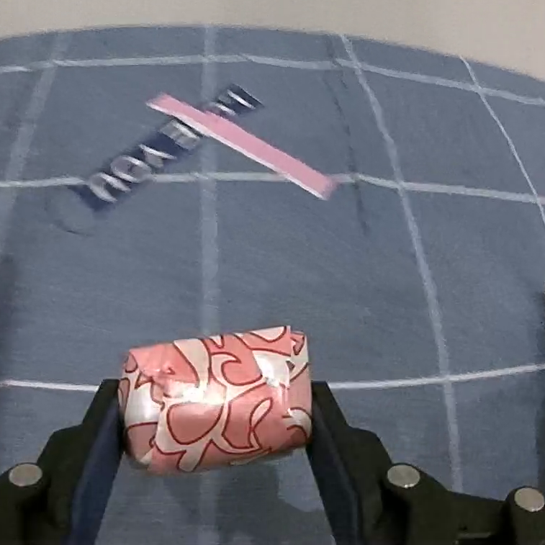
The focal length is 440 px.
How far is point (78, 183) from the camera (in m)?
0.254
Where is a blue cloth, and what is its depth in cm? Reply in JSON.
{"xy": [487, 182], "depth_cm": 26.8}
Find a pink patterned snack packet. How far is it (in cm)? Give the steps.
Location: (203, 403)
Endpoints: (122, 414), (310, 389)
Apparent size = √((310 − 122)² + (414 − 389)²) = 190 px
Physical size ≈ 4.6 cm
Depth = focal length × physical size / apparent size = 440 × 4.6 / 190 = 10.7 cm
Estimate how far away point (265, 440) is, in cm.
10.1
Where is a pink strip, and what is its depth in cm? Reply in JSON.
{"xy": [206, 124], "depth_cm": 27.9}
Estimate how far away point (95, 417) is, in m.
0.095
